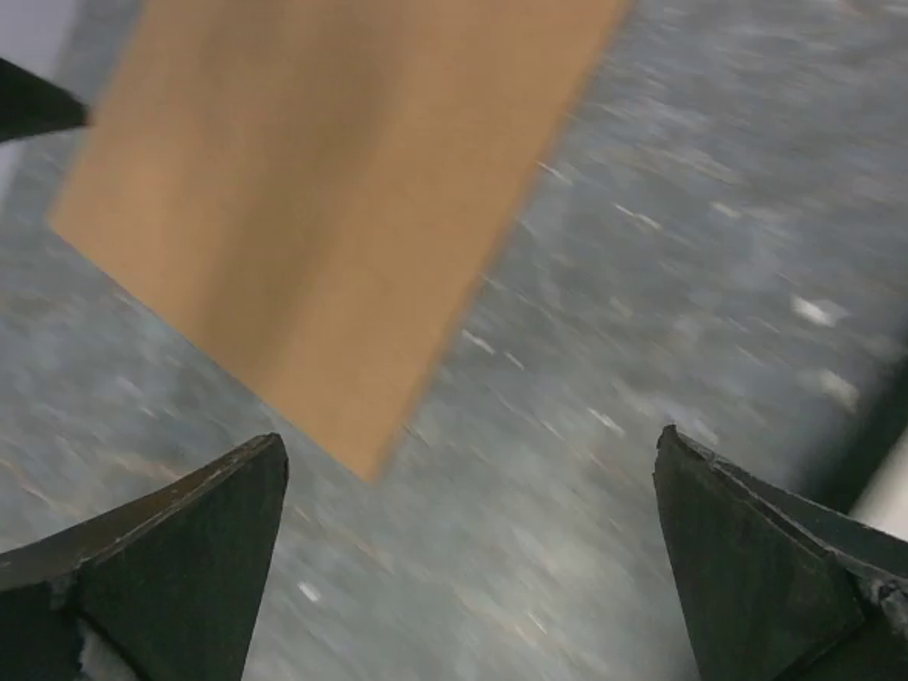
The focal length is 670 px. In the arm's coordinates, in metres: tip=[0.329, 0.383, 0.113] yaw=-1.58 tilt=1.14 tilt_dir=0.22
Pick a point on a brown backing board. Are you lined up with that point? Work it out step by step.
Brown backing board: at (321, 135)
Going straight down, the gripper lands at: (597, 470)
Error right in the picture ≈ -0.128 m
Error up in the picture ≈ 0.163 m
Picture right, in the arm's axes = (cos(yaw), sin(yaw)) = (cos(-1.58), sin(-1.58)) = (-0.009, -1.000)
Picture up, in the arm's axes = (-sin(yaw), cos(yaw)) = (1.000, -0.009)
Move = error right × picture right + error up × picture up = -0.128 × (-0.009, -1.000) + 0.163 × (1.000, -0.009) = (0.164, 0.127) m
New position = tip + move = (0.329, 0.383) + (0.164, 0.127) = (0.493, 0.510) m
Distance to move = √(0.164² + 0.127²) = 0.207 m
Lined up (within 0.02 m)? 0.207 ≥ 0.02, so no
